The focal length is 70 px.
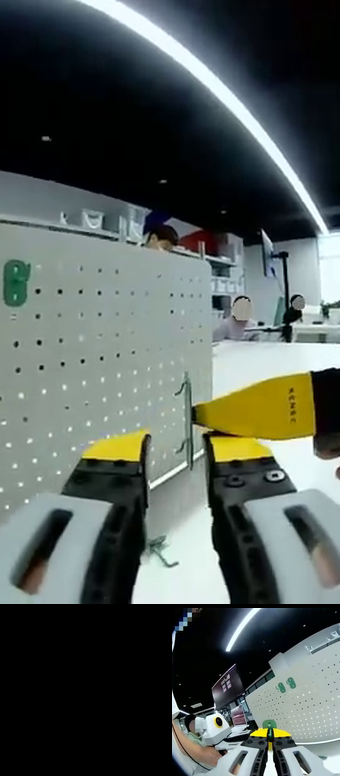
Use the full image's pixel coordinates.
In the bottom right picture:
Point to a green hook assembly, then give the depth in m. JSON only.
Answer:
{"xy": [269, 724], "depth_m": 0.120}

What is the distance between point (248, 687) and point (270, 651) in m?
3.13

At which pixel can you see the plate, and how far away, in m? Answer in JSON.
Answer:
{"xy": [320, 709], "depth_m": 0.181}

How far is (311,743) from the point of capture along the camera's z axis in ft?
0.70

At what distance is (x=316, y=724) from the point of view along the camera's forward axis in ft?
0.65

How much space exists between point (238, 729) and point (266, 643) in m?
2.53

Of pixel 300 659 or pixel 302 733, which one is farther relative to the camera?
pixel 300 659

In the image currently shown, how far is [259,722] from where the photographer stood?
0.49m

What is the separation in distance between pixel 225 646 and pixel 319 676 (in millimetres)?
2301

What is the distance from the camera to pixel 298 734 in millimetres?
268

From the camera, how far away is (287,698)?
28.9cm

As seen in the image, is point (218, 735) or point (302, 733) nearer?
point (218, 735)

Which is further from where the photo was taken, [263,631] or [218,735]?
[263,631]

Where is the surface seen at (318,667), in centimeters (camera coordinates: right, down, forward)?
(19.7, -8.4, 16.8)

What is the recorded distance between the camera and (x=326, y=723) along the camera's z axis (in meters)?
0.16

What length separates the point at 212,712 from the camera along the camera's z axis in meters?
5.13

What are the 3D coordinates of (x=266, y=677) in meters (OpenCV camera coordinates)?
(0.547, -0.836, 4.070)

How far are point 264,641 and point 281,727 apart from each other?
250.3 centimetres

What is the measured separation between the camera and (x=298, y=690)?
24.4cm
